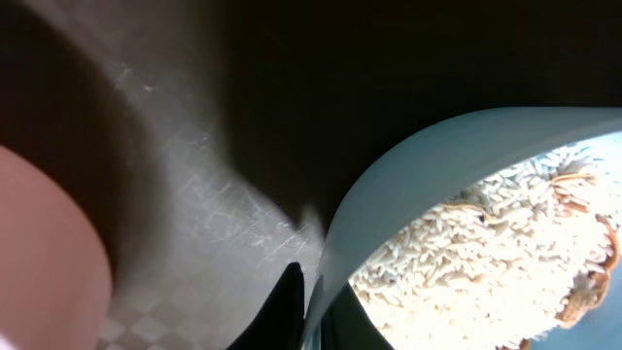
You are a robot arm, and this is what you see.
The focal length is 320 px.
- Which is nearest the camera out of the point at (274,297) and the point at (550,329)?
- the point at (274,297)
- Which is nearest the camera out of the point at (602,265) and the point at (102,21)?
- the point at (102,21)
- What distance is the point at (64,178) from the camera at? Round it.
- 4 inches
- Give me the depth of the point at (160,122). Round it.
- 4 inches
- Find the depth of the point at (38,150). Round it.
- 4 inches
